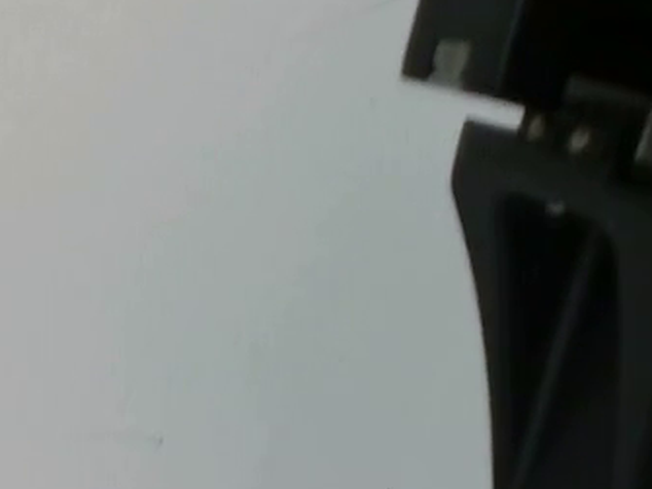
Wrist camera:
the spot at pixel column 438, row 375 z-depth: 56 centimeters
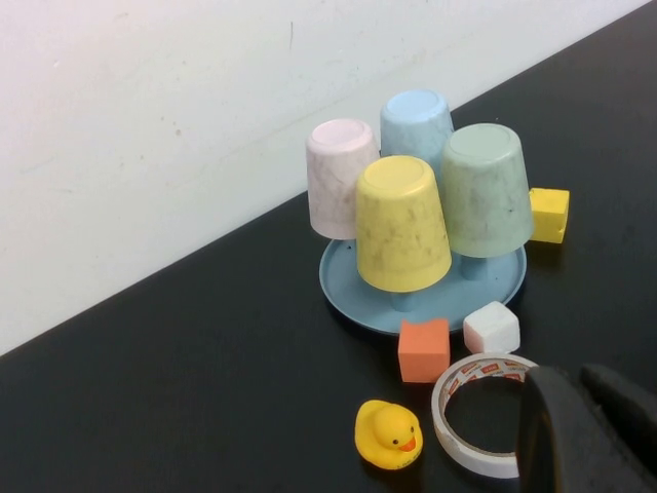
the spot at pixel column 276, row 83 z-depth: 64 centimeters
